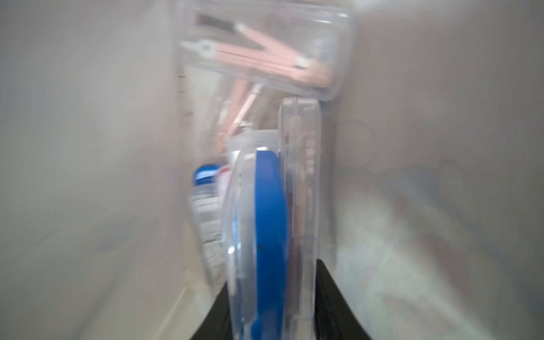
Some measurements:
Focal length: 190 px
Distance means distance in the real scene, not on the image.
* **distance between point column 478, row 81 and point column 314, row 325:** 11.1 cm
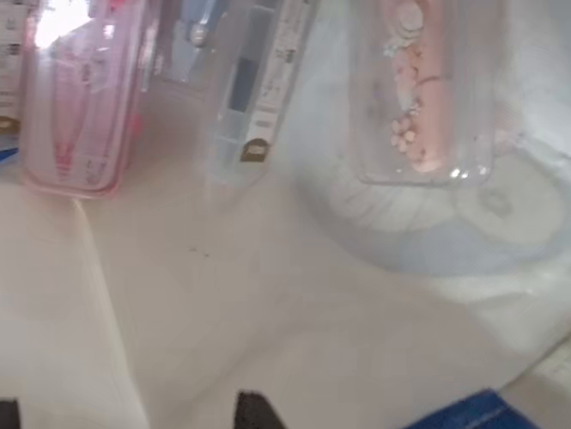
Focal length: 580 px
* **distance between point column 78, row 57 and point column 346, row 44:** 10.3 cm
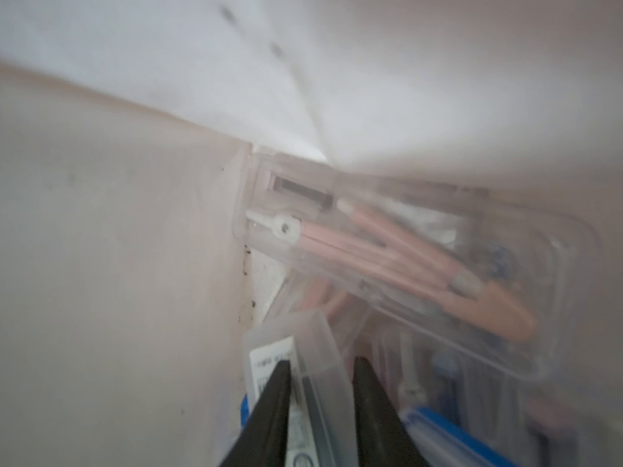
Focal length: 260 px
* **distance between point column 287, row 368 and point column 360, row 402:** 2.6 cm
